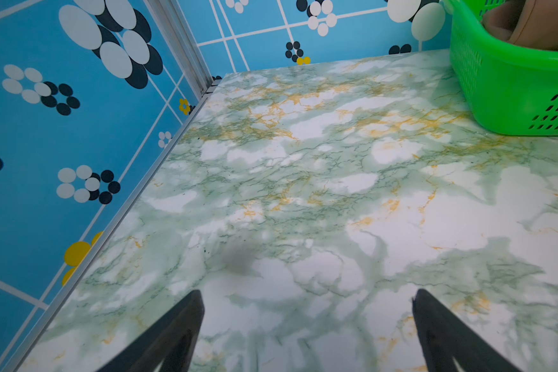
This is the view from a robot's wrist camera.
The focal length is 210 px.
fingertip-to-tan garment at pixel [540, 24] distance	332 mm.
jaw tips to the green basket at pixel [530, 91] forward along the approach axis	150 mm.
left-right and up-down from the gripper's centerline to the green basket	Right: 211 mm, up: 67 mm.
